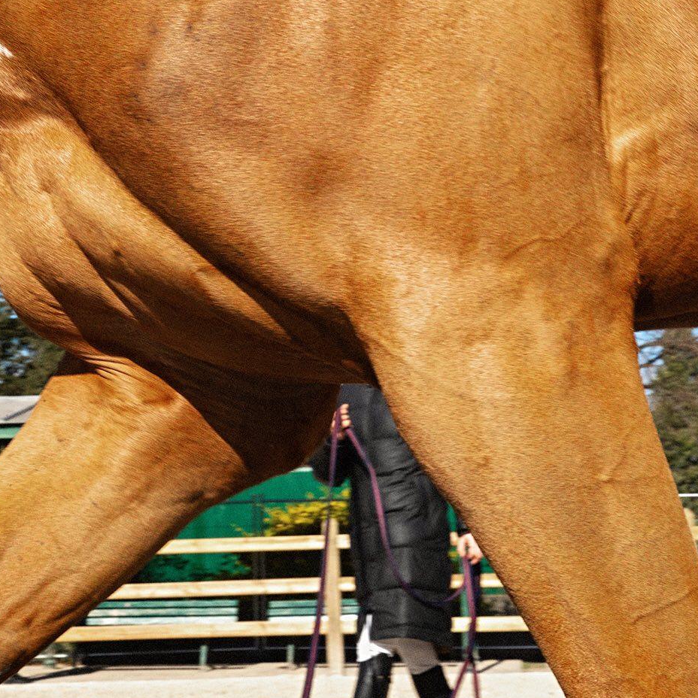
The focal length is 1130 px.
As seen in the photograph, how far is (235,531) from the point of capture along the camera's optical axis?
433 inches

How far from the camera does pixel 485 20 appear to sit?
4.47ft

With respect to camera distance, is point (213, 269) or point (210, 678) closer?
point (213, 269)

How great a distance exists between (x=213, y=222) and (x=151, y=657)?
992 cm

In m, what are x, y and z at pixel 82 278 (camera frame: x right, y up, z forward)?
(-0.43, 0.11, 1.85)

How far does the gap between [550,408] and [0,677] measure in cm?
133

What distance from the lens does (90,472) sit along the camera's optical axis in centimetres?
216

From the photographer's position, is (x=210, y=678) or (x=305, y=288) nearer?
(x=305, y=288)

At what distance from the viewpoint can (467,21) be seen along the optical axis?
4.47 feet

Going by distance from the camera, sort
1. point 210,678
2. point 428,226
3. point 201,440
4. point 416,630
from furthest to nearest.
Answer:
point 210,678
point 416,630
point 201,440
point 428,226

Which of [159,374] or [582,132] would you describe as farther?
[159,374]

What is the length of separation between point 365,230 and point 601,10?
408 mm

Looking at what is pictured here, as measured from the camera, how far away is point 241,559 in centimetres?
1074

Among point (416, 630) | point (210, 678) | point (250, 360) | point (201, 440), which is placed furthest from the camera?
point (210, 678)

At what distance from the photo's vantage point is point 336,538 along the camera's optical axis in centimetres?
938

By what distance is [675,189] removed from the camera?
1.47m

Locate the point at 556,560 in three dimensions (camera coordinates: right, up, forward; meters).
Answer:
(0.25, -0.26, 1.38)

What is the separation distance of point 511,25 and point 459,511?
2.00 ft

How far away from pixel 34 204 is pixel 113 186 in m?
0.24

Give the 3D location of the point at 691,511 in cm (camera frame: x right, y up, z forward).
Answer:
(311, -147, 1026)

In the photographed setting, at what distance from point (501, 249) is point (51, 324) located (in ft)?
3.28

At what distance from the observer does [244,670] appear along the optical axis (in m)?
9.92

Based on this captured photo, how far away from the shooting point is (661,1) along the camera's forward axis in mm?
1433
